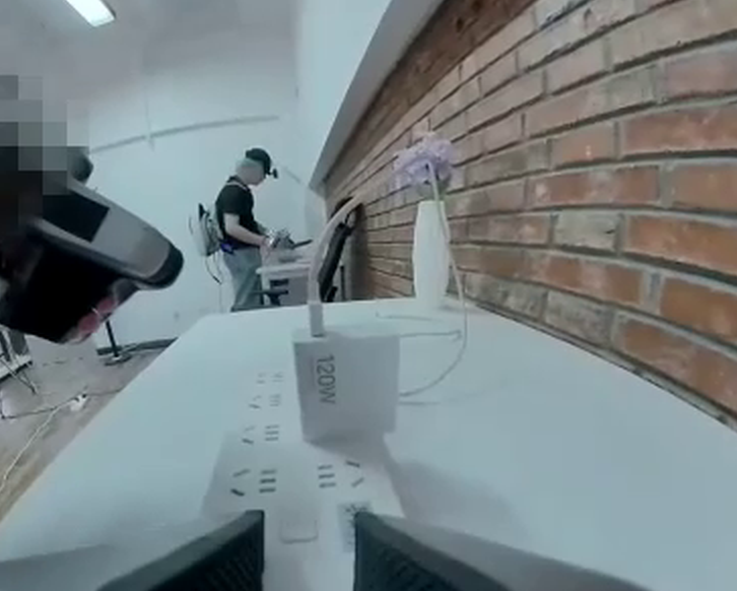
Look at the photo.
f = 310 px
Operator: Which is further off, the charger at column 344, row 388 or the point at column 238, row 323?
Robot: The farther one is the point at column 238, row 323.
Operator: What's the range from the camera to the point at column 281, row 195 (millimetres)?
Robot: Roughly 2762 millimetres from the viewpoint.
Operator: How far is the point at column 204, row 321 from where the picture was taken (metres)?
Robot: Its depth is about 0.592 metres.
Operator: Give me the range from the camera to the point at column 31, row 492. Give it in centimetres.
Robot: Looks like 10.5 centimetres.
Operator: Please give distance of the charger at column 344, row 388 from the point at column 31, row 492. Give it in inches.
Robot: ~9.7 inches
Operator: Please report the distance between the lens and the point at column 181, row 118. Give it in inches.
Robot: It's roughly 95.3 inches from the lens.
